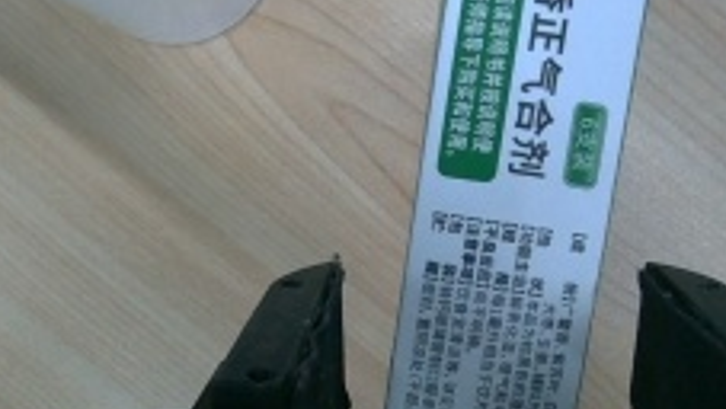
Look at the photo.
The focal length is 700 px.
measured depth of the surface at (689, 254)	18 centimeters
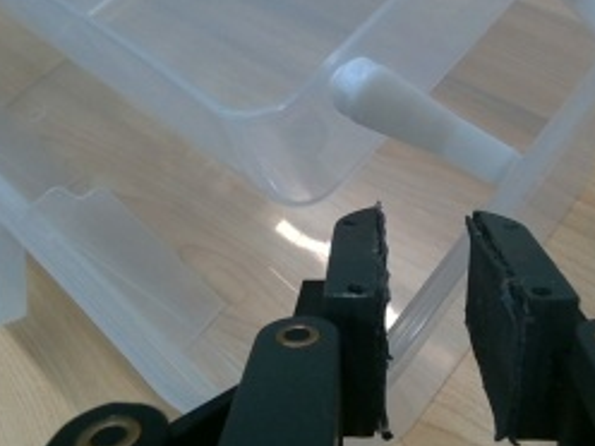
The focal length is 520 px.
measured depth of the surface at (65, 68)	35 centimeters
